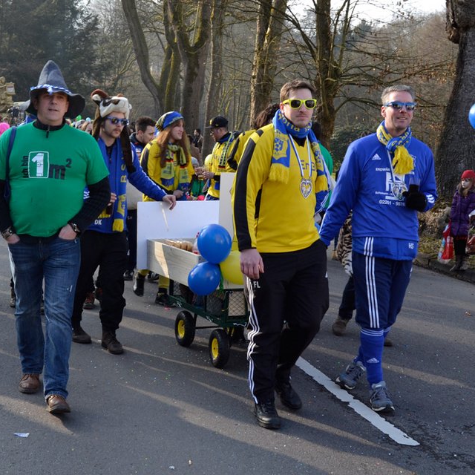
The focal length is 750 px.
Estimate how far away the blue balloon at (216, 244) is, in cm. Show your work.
Edge pixels: (214, 223), (214, 264)
Physical span: about 32.6 cm
Apparent span = 264 - 223 = 41 px
Distance = focal length * physical span / apparent span = 750 * 32.6 / 41 = 596.3 cm
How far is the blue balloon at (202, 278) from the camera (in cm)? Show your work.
Edge pixels: (204, 261), (204, 296)
Physical span: about 27.8 cm
Apparent span = 296 - 261 = 35 px
Distance = focal length * physical span / apparent span = 750 * 27.8 / 35 = 595.7 cm
